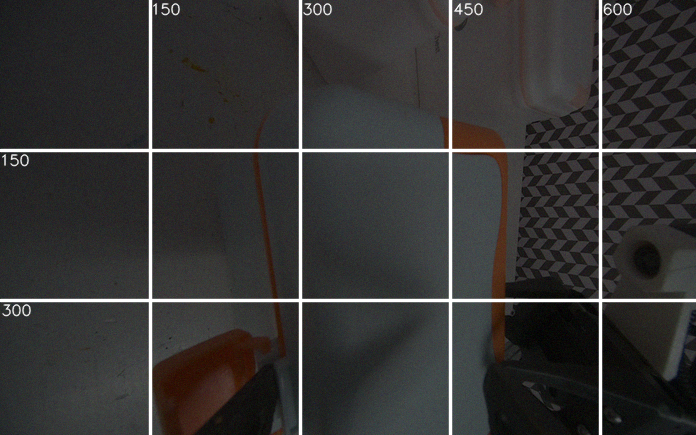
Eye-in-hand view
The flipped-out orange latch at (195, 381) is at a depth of 3.5 inches.
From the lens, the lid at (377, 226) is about 3.7 inches away.
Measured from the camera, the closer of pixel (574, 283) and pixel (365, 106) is pixel (365, 106).
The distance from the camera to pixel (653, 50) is 18.3 inches.
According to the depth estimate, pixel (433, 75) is 12.0 inches from the camera.
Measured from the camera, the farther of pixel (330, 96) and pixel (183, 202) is pixel (183, 202).
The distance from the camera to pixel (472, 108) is 11.0 inches.
